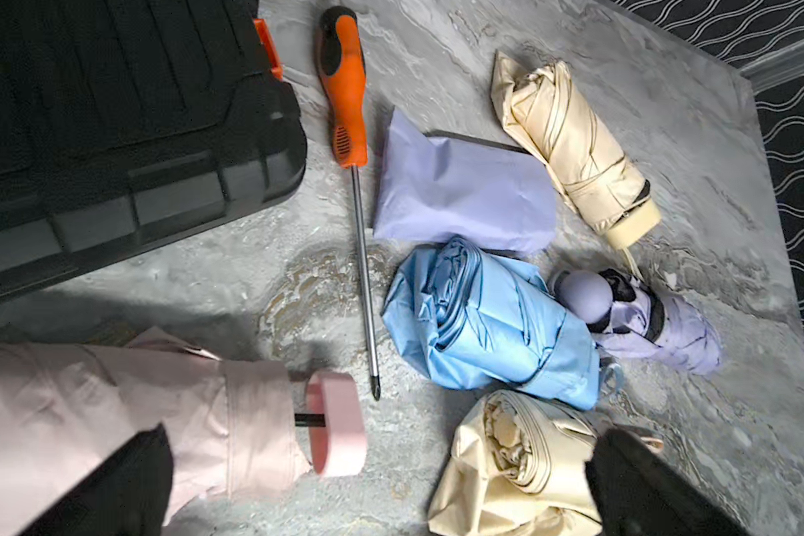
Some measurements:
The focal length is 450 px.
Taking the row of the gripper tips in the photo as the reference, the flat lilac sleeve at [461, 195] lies above it.
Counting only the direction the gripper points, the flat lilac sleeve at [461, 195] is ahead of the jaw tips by 25 cm.
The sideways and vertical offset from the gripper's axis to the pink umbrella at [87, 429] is 12 cm to the left and 6 cm down.
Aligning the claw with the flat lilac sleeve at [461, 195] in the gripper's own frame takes 6 cm to the right and 6 cm down.
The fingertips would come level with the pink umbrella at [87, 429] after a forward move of 6 cm.
